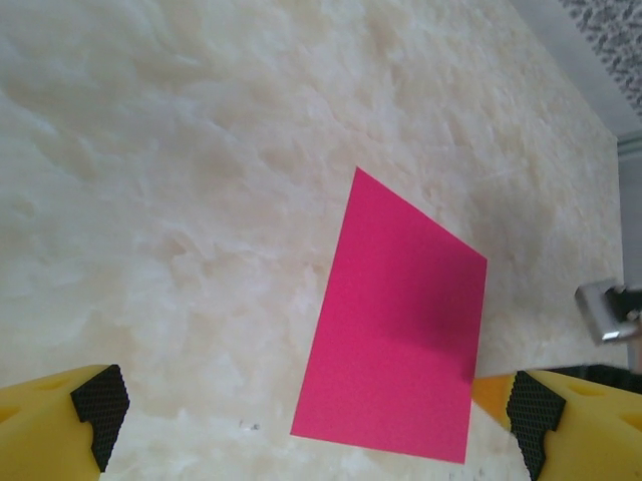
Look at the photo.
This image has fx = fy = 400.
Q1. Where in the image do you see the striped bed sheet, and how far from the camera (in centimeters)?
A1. I don't see the striped bed sheet anywhere in the frame.

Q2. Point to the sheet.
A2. column 401, row 330

